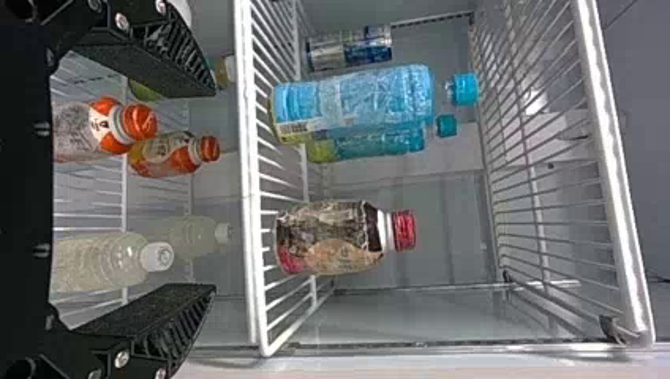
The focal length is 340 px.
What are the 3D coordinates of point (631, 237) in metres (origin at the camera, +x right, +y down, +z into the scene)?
(0.207, 0.035, 0.242)

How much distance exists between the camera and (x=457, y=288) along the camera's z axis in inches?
21.39

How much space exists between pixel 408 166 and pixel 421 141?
157 mm

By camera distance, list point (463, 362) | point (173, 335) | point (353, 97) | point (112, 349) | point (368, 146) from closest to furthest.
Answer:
point (112, 349), point (173, 335), point (463, 362), point (353, 97), point (368, 146)

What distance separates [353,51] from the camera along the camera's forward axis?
1.608 ft

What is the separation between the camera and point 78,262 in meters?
0.354

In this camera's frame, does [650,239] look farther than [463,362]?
Yes

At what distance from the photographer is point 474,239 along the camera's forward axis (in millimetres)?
591

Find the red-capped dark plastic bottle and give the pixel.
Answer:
(329, 237)

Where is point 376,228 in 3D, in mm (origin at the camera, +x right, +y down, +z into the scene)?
(33, 36, 307)

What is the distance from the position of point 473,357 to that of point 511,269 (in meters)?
0.314

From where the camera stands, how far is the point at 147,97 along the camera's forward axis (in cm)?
54.5

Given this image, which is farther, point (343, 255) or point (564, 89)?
point (564, 89)

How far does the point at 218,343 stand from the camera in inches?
13.69

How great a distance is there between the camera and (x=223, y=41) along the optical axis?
61.1 centimetres

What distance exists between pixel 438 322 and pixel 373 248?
13.0cm

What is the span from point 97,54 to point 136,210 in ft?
1.554

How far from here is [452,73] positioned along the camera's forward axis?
614 millimetres
